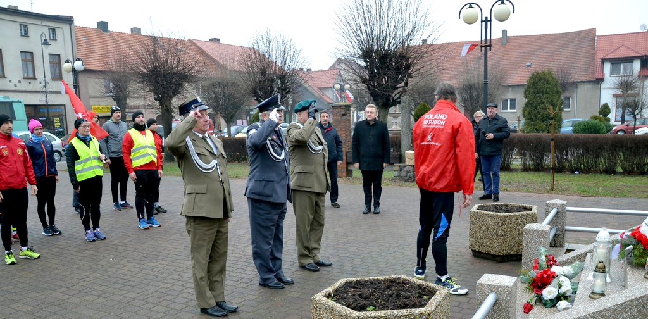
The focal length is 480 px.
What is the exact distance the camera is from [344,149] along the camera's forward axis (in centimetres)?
1512

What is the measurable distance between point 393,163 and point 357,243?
25.4ft

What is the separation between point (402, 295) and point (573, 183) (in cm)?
1120

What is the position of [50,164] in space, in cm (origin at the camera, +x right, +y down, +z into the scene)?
(-448, 8, 787)

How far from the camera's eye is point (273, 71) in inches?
992

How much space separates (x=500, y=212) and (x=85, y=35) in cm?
4589

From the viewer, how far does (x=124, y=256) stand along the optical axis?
679cm

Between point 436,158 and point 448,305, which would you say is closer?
point 448,305

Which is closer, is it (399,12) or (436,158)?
(436,158)

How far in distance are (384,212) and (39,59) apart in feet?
125

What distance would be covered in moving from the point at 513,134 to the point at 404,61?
14.9 ft

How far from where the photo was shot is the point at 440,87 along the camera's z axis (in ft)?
16.6

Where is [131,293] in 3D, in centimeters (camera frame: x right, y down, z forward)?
(-213, 148, 530)

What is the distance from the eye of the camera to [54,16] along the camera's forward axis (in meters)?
39.0

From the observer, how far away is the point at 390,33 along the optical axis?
691 inches

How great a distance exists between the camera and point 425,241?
199 inches

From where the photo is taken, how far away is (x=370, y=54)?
17.5 meters

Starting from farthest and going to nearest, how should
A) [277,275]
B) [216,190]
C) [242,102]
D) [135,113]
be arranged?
[242,102] → [135,113] → [277,275] → [216,190]

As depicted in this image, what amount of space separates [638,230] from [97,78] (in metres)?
44.1

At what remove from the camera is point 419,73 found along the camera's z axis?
18406mm

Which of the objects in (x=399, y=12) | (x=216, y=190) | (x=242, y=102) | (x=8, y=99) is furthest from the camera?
(x=242, y=102)

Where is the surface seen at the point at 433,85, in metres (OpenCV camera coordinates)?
(8.16, -5.51, 35.94)

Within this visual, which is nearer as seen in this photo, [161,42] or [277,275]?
[277,275]
